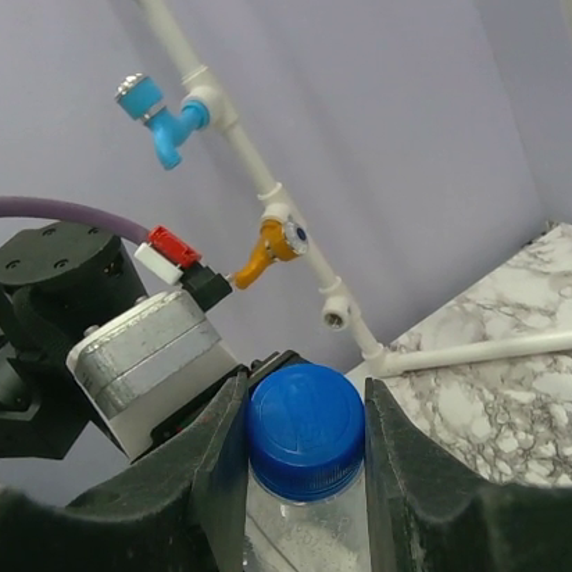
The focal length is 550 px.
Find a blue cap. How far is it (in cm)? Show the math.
Position in the image: (306, 410)
Endpoints: (306, 364), (306, 500)
Size in the image = 500 - 364 = 136 px
Actual size ≈ 3.4 cm
Distance from the camera = focal length × actual size / size in the image = 550 × 3.4 / 136 = 13.8 cm
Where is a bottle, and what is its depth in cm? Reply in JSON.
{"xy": [306, 542], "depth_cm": 16.5}
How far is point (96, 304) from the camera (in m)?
0.24
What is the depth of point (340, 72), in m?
0.73
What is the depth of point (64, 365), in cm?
25.1
